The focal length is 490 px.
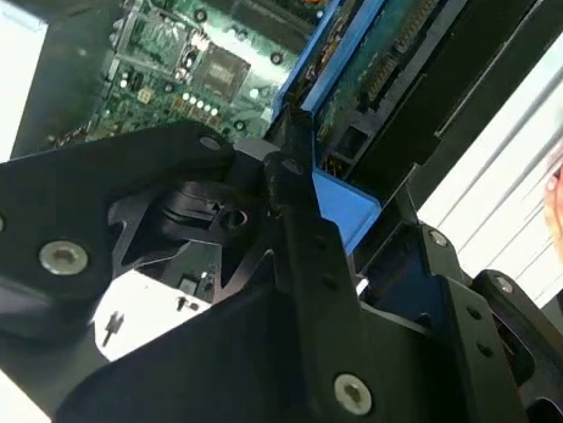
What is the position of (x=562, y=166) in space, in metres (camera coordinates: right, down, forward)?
(0.280, -0.045, 0.464)

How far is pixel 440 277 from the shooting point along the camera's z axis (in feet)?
0.334

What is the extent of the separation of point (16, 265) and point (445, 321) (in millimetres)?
71

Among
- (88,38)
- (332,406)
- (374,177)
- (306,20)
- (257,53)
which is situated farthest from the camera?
(257,53)

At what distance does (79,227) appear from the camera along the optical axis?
0.074 meters

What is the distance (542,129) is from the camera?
1.494 ft

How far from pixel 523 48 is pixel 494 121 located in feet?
0.700

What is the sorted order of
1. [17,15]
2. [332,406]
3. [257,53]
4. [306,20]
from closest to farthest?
[332,406] → [17,15] → [306,20] → [257,53]

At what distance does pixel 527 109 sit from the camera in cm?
44.6

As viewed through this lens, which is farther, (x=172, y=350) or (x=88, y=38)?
(x=88, y=38)

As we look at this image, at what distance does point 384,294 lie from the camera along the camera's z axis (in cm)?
12.3

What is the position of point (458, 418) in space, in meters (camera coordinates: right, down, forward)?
(0.027, 0.031, 0.073)

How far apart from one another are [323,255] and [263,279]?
0.040 feet

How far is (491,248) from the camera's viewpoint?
533 millimetres

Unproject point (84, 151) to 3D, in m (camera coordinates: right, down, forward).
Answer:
(-0.036, -0.011, 0.089)

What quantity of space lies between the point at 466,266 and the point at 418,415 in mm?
513

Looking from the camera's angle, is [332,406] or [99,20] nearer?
[332,406]

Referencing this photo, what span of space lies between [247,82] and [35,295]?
40.2cm

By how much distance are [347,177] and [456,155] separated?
182mm

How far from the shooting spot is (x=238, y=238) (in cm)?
10.9

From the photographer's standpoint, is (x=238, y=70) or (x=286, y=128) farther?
(x=238, y=70)

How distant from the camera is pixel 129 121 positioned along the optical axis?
0.476m

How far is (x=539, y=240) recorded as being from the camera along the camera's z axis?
1.711 ft
